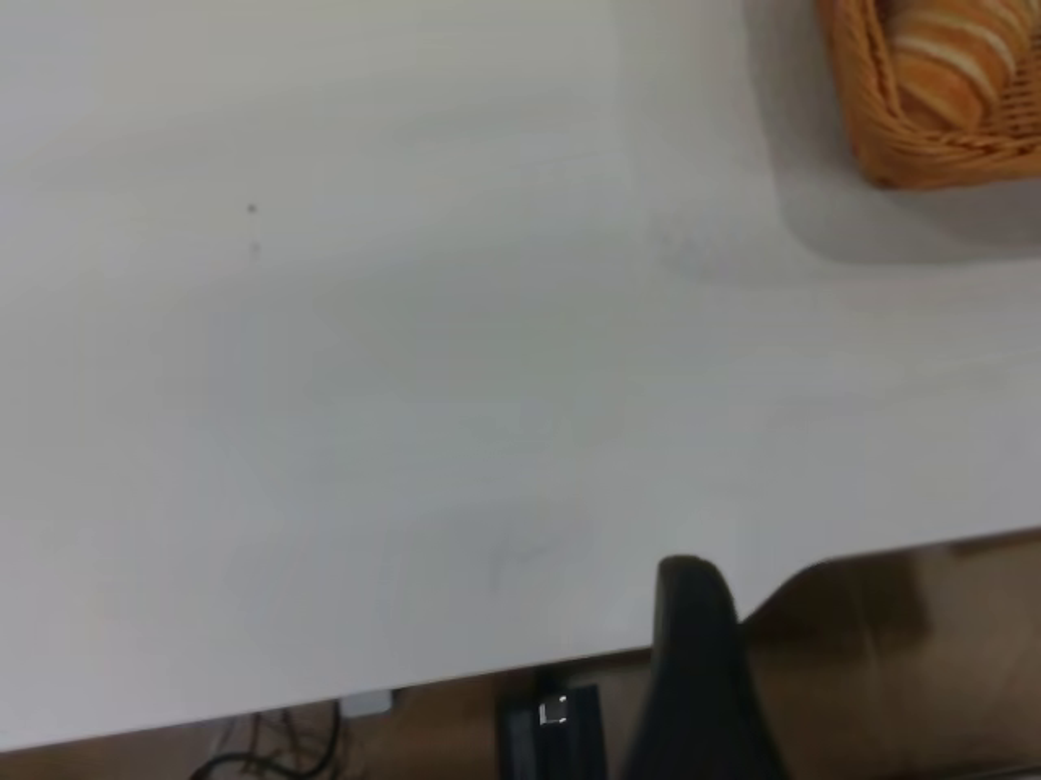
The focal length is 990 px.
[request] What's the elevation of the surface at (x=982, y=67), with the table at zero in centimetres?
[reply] 5.9
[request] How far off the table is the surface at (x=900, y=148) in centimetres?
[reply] 9.0
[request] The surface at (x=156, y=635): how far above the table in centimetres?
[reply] 0.0
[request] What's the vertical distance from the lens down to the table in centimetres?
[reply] 43.5
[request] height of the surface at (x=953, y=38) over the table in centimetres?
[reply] 6.1
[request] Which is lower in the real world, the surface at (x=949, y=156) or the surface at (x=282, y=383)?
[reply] surface at (x=282, y=383)
